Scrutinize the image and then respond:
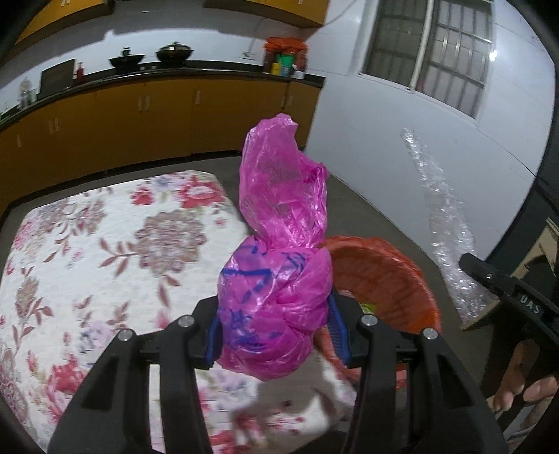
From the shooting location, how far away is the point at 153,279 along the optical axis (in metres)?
0.257

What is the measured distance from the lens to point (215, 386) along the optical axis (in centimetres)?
17.3

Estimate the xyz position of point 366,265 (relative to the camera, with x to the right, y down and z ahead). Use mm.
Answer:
(185, 79, 423)

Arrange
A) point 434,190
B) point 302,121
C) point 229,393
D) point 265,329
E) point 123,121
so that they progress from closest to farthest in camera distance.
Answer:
point 265,329
point 434,190
point 229,393
point 123,121
point 302,121

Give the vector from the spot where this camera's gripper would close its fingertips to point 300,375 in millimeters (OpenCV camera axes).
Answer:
(24, 131, 69)

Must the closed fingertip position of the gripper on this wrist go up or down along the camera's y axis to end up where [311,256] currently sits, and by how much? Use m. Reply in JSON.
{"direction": "up", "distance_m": 0.022}

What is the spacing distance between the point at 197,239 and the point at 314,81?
2.074m

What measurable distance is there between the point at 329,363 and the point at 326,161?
6.361 ft

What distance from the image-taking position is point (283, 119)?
0.108 meters

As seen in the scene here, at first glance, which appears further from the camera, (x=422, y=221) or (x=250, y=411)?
(x=422, y=221)

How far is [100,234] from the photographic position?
28.5 cm

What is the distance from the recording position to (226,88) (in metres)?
1.342

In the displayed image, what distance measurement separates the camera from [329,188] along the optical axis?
5.550ft

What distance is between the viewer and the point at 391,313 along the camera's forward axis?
0.400 metres

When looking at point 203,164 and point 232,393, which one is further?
point 203,164

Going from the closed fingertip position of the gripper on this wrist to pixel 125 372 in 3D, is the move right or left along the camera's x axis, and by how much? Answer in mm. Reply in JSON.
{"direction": "left", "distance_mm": 49}

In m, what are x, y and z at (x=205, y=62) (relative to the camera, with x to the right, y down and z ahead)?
(-0.685, -1.560, 1.485)

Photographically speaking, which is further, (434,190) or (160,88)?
(160,88)

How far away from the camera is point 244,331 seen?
2.96 inches

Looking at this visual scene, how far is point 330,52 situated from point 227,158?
143.4 centimetres

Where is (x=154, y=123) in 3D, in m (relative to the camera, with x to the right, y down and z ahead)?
(-0.893, -0.757, 1.225)

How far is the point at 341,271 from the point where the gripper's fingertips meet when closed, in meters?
0.334

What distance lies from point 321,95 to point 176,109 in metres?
1.319

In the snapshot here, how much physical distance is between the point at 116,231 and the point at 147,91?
1346 mm

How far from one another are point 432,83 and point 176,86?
6.183 feet

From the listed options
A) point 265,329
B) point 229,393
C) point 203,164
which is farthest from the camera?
point 203,164

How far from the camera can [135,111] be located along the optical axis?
108.3 centimetres
